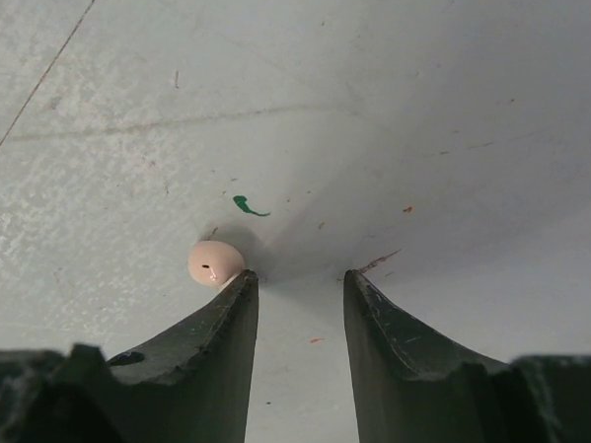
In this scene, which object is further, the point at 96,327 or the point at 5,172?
the point at 96,327

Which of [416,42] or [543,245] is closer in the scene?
[416,42]

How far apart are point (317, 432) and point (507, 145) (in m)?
0.151

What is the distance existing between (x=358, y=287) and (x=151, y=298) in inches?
3.32

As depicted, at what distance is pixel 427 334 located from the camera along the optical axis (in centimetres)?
8.6

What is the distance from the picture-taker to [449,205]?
134 millimetres

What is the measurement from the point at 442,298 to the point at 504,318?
0.026m

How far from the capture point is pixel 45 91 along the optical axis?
123 millimetres

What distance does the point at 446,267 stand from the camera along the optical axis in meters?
0.146

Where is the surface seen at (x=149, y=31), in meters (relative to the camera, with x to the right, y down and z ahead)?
(-0.039, -0.051, 0.114)

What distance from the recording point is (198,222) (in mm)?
143

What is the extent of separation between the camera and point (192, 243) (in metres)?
0.147

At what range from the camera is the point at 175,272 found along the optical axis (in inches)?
6.05

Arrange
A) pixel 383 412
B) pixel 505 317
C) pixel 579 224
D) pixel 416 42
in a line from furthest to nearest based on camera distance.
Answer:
1. pixel 505 317
2. pixel 579 224
3. pixel 416 42
4. pixel 383 412

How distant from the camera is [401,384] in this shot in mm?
60

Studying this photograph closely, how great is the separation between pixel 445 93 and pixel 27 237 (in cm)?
14.6

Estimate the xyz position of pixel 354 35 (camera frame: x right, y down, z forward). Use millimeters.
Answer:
(16, -49, 111)

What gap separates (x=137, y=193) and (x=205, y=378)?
0.083 meters

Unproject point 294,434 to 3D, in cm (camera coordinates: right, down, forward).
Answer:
(0.0, 10.0, 19.8)

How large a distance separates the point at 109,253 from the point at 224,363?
0.274ft

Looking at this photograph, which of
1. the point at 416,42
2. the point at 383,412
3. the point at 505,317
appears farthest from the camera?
the point at 505,317

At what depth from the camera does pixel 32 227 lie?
14.7 centimetres

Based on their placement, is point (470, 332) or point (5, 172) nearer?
point (5, 172)
